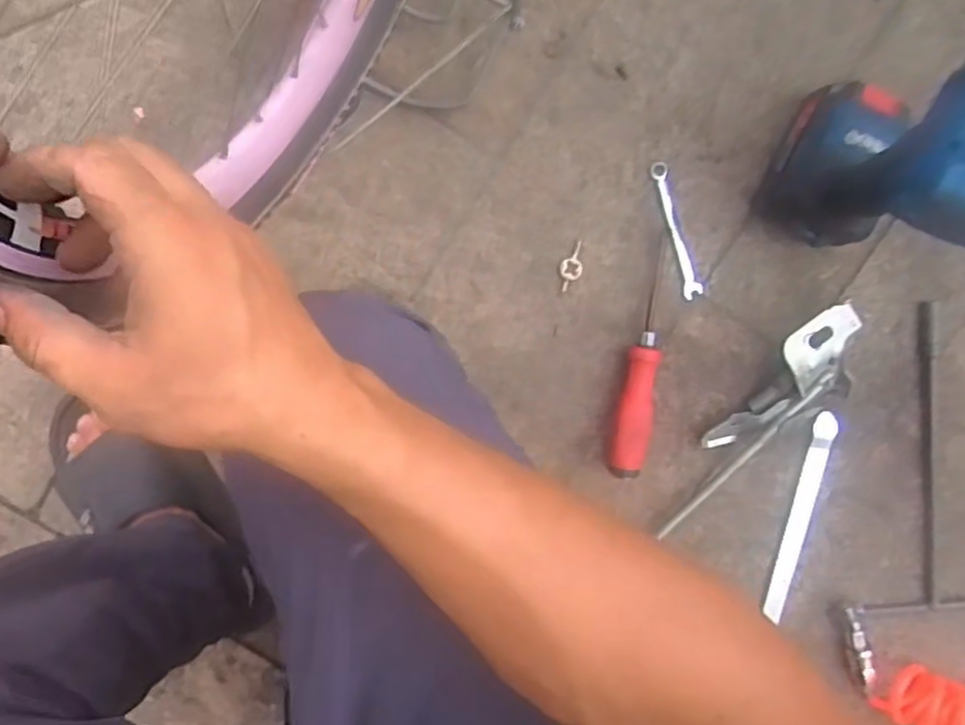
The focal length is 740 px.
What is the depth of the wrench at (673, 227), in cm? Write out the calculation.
Edge pixels: (657, 161), (694, 298)
Physical span parallel to the image plane ≈ 11.8 cm
Span in pixels = √((694 - 657)² + (298 - 161)²) = 142 px
Distance = focal length × physical span / span in pixels = 740 × 11.8 / 142 = 61.5 cm
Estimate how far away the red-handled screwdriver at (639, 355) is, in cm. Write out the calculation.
Edge pixels: (665, 236), (621, 477)
Physical span parallel to the image plane ≈ 20.6 cm
Span in pixels = √((665 - 621)² + (477 - 236)²) = 245 px
Distance = focal length × physical span / span in pixels = 740 × 20.6 / 245 = 62.2 cm
